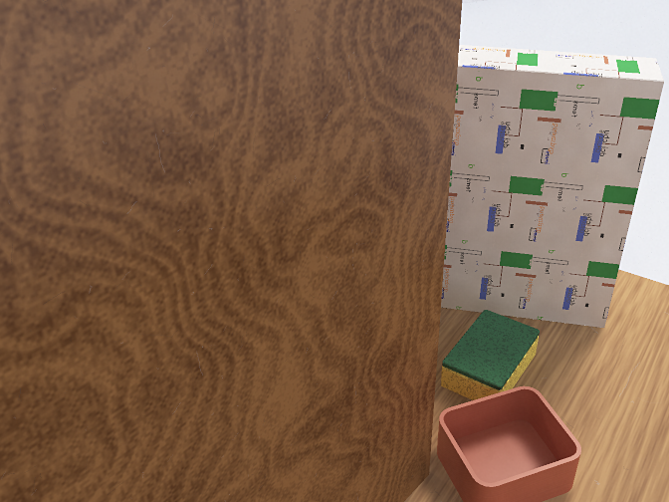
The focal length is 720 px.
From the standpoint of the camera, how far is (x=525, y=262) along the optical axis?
0.738m

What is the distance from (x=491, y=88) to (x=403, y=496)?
361 mm

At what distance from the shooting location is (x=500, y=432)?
0.647 meters

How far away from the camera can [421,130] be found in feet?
1.330

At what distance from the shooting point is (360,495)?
52.6cm

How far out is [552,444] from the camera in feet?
2.042

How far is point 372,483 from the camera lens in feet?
1.753

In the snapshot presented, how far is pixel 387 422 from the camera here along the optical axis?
1.689 ft

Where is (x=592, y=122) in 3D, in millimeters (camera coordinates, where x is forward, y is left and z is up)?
(637, -232, 116)

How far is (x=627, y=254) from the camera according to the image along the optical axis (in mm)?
2122

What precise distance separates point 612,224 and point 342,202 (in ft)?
1.352

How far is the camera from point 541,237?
2.351 feet

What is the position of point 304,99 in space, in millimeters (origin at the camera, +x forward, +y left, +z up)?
(323, 13, 68)

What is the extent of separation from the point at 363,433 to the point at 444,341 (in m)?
0.280

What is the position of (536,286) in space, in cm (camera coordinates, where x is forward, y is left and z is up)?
(75.1, -21.3, -3.7)

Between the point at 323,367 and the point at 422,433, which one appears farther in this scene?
the point at 422,433

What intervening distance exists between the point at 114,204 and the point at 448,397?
486mm

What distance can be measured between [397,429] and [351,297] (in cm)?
16.2

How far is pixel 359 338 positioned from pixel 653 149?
2.561 metres
